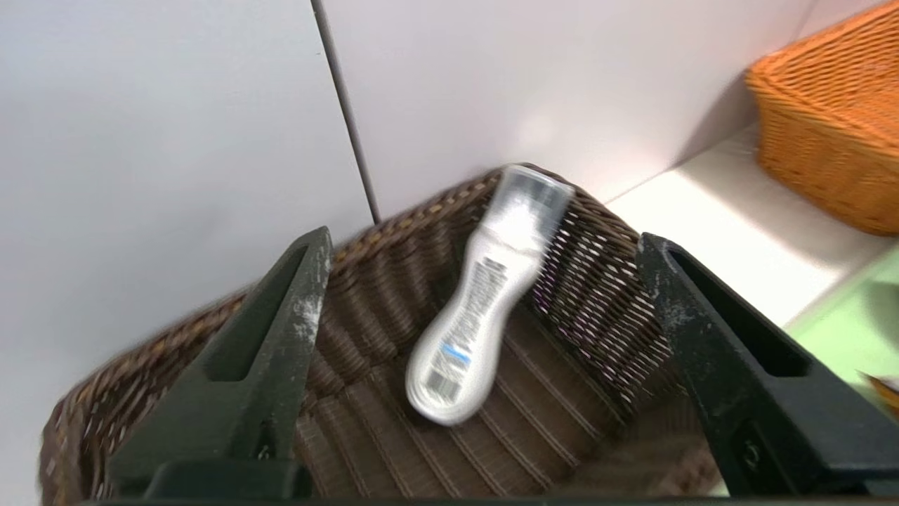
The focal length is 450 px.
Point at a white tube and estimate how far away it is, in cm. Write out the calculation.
Position in the image: (451, 373)
Opposite edges: (431, 419), (535, 171)
Size in the image = sqrt((535 - 431)^2 + (419 - 171)^2) = 269 px
True size: about 15.2 cm
Depth = focal length * true size / size in the image = 450 * 15.2 / 269 = 25.4 cm
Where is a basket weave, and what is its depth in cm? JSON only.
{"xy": [585, 429], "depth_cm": 28.2}
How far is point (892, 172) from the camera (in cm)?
31.6
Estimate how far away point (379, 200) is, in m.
0.26
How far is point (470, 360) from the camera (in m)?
0.26
